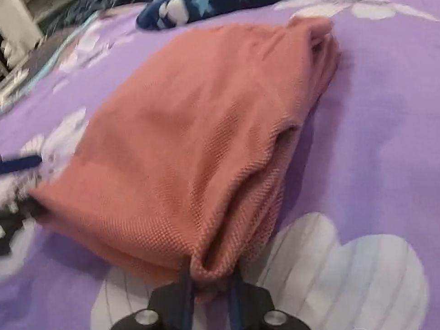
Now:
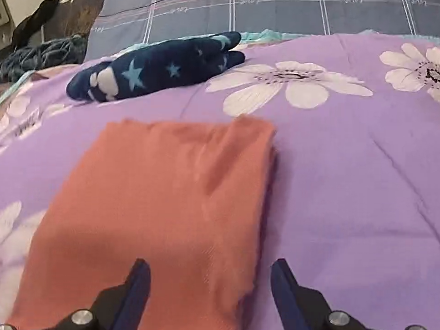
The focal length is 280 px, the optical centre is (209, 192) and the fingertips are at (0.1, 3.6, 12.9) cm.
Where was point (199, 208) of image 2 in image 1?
[256, 84]
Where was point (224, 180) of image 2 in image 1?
[284, 61]
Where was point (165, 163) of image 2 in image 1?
[228, 52]
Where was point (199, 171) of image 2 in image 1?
[261, 58]
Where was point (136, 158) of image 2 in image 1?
[200, 53]
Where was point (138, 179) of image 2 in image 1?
[203, 65]
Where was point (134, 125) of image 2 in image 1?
[201, 31]
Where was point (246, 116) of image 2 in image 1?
[312, 17]
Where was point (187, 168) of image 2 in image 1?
[249, 56]
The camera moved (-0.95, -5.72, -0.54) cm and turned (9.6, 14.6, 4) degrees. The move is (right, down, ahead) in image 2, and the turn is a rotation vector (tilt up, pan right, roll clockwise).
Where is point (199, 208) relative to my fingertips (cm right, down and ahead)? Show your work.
Match in image 1: (256, 84)
Lens distortion: too large to triangulate
Depth ≈ 19.9 cm
Right of the camera = (x − centre x) × depth / focal length = (199 − 209) × 19.9 / 280 = -0.7 cm
Down from the camera = (y − centre y) × depth / focal length = (208 − 192) × 19.9 / 280 = 1.1 cm
From the fingertips = (right, down, depth) − fingertips = (-0.7, 1.1, 19.9) − (0.1, 3.6, 12.9) = (-0.8, -2.5, 7.0) cm
Between the fingers? no
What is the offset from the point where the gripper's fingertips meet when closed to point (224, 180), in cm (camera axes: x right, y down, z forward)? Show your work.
Match in image 1: (284, 61)
Lens distortion: too large to triangulate
Depth ≈ 21.4 cm
Right of the camera = (x − centre x) × depth / focal length = (224 − 209) × 21.4 / 280 = 1.1 cm
Down from the camera = (y − centre y) × depth / focal length = (180 − 192) × 21.4 / 280 = -0.9 cm
From the fingertips = (right, down, depth) − fingertips = (1.1, -0.9, 21.4) − (0.1, 3.6, 12.9) = (1.0, -4.5, 8.5) cm
Between the fingers? no
